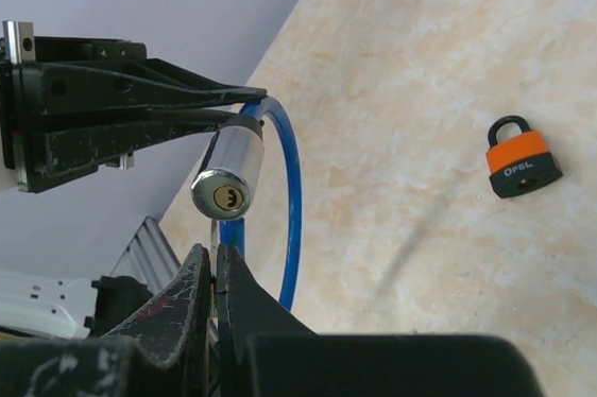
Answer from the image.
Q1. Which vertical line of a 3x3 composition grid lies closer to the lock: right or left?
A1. right

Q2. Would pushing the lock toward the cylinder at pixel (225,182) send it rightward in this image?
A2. no

